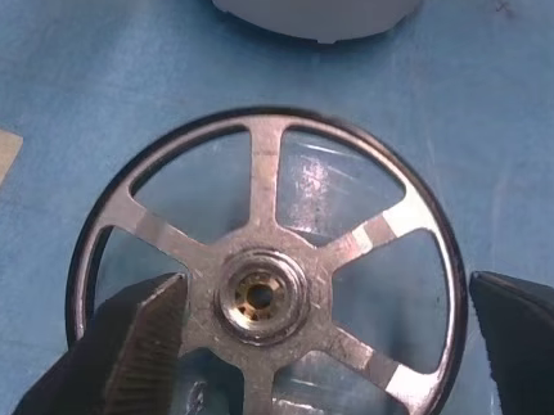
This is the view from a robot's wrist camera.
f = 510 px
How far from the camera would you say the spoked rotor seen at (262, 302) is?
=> 102 mm.
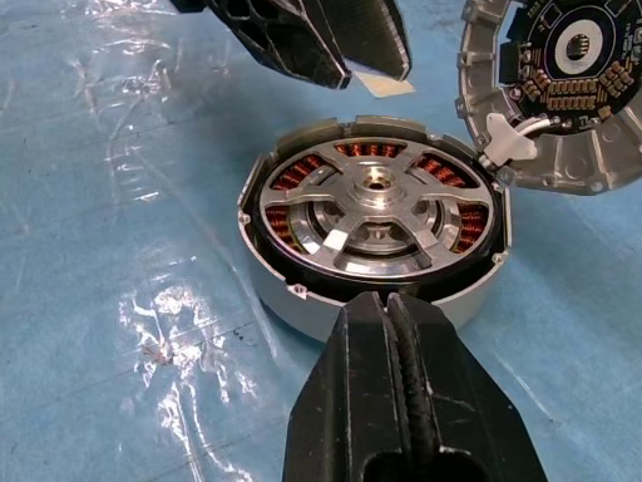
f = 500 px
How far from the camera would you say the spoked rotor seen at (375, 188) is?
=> 176 mm.
